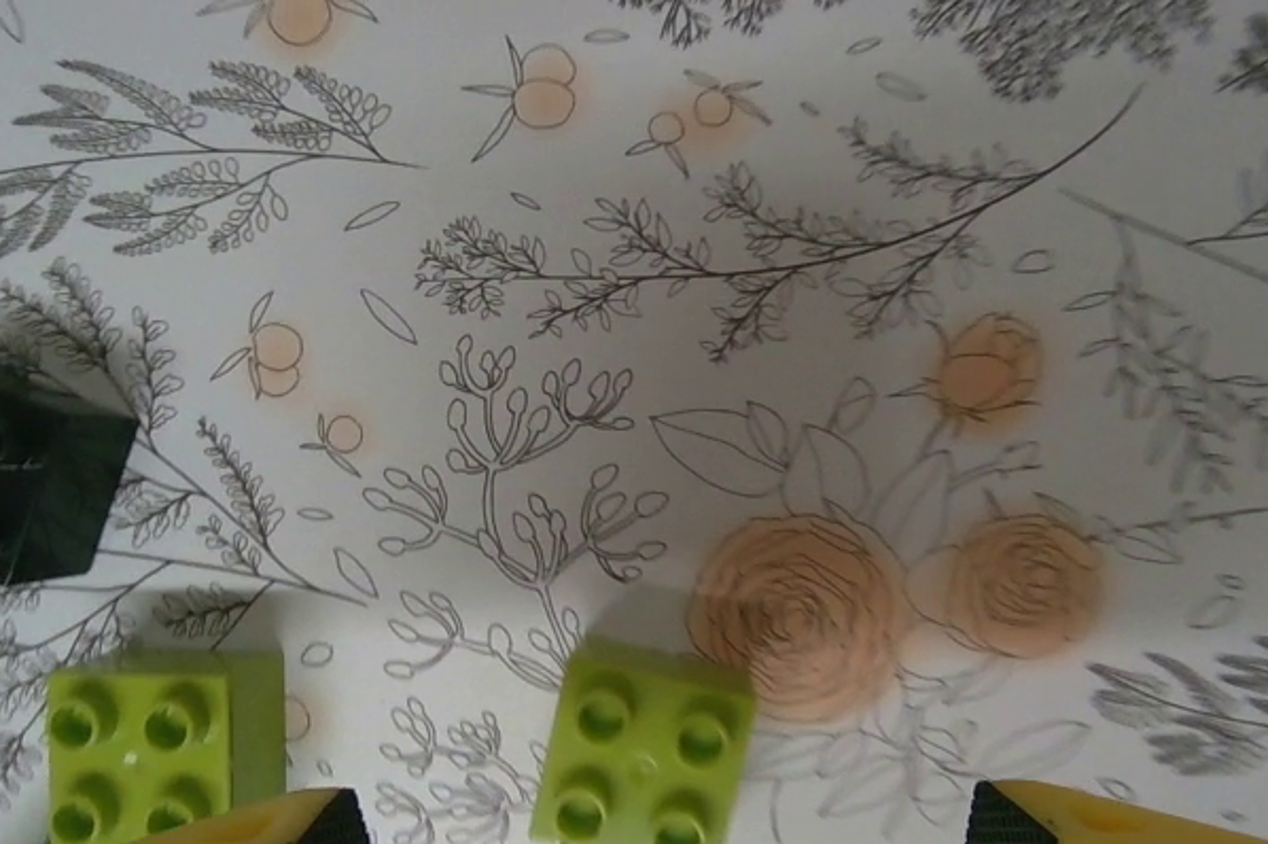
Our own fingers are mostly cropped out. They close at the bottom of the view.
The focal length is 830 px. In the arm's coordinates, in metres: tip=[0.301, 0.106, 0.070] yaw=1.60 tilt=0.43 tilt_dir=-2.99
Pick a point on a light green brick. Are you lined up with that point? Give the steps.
Light green brick: pixel (643, 760)
Spot straight below the gripper: (680, 729)
Error right in the image ≈ -0.006 m
Error up in the image ≈ -0.006 m
Image right, in the arm's axes = (cos(yaw), sin(yaw)) = (cos(1.60), sin(1.60)) = (-0.029, 1.000)
Image up, in the arm's axes = (-sin(yaw), cos(yaw)) = (-1.000, -0.029)
Move = error right · image right + error up · image up = -0.006 · (-0.029, 1.000) + (-0.006) · (-1.000, -0.029) = (0.006, -0.006) m
New position = tip + move = (0.301, 0.106) + (0.006, -0.006) = (0.307, 0.100) m
Distance to move = √(0.006² + (-0.006)²) = 0.008 m
Lined up (within 0.02 m)? 0.008 < 0.02, so yes
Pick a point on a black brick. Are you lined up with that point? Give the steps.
Black brick: pixel (39, 478)
Spot straight below the gripper: (680, 729)
Error right in the image ≈ -0.106 m
Error up in the image ≈ 0.042 m
Image right, in the arm's axes = (cos(yaw), sin(yaw)) = (cos(1.60), sin(1.60)) = (-0.029, 1.000)
Image up, in the arm's axes = (-sin(yaw), cos(yaw)) = (-1.000, -0.029)
Move = error right · image right + error up · image up = -0.106 · (-0.029, 1.000) + 0.042 · (-1.000, -0.029) = (-0.039, -0.107) m
New position = tip + move = (0.301, 0.106) + (-0.039, -0.107) = (0.262, -0.001) m
Distance to move = √((-0.039)² + (-0.107)²) = 0.114 m
Lined up (within 0.02 m)? 0.114 ≥ 0.02, so no
